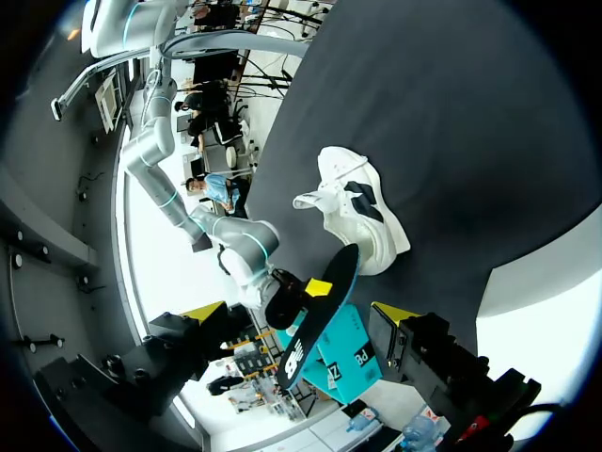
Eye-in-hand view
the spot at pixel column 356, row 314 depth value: 520 mm
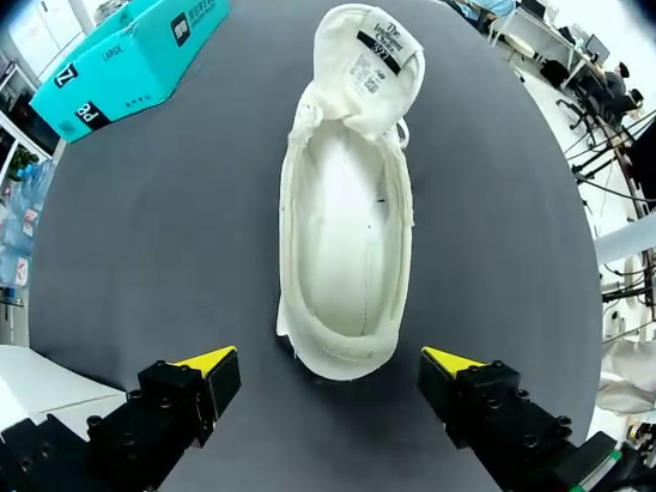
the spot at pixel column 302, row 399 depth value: 186 mm
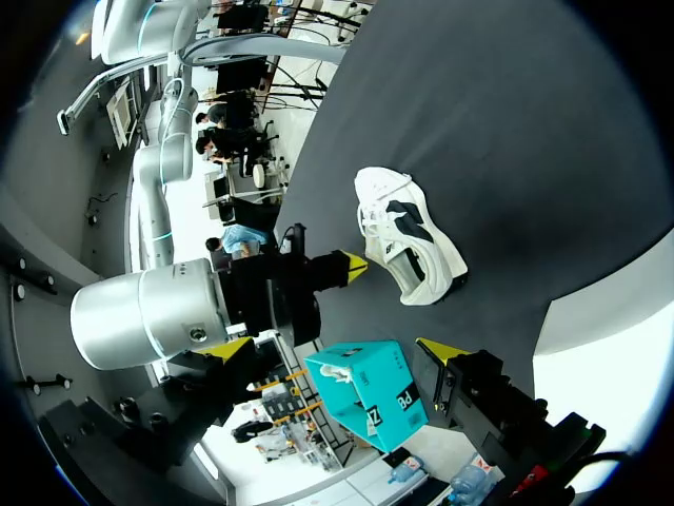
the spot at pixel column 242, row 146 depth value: 2854 mm
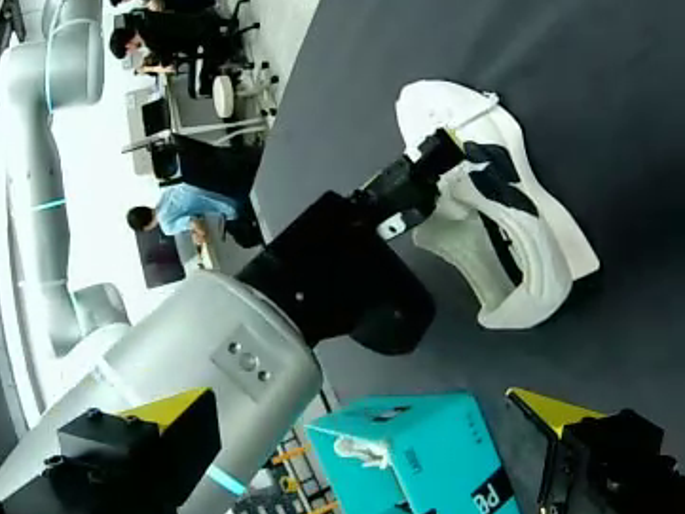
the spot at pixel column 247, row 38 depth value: 3116 mm
